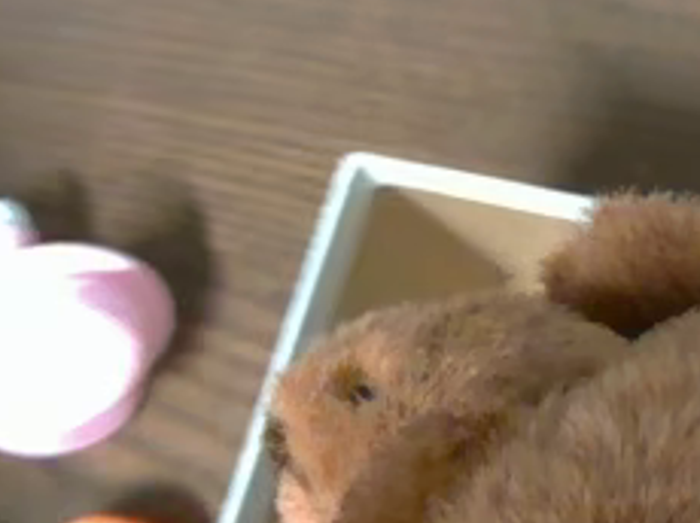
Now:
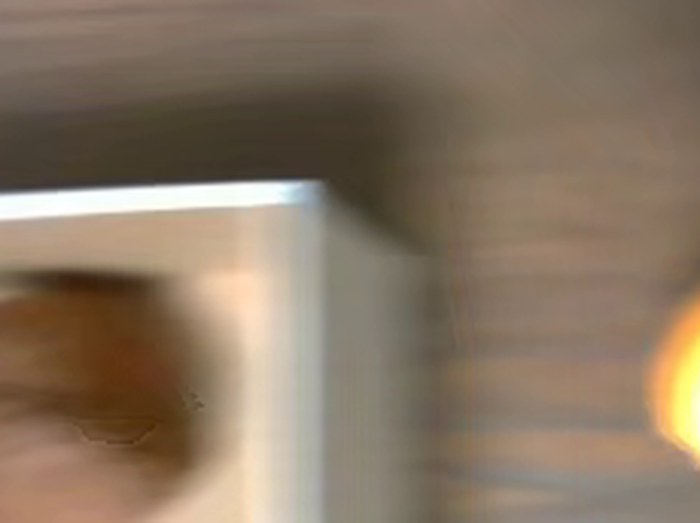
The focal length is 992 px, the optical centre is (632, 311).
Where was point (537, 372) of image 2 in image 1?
out of view
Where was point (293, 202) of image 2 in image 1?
out of view
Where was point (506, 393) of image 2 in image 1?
out of view
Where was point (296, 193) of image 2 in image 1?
out of view
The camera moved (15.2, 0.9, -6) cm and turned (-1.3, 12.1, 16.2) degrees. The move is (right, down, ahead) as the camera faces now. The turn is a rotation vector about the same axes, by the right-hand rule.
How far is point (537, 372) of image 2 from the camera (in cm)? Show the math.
Same point in image 1: out of view, so can't triangulate
Depth by eye: about 34.0 cm
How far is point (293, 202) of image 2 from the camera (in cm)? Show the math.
Same point in image 1: out of view, so can't triangulate
Depth by eye: about 24.8 cm
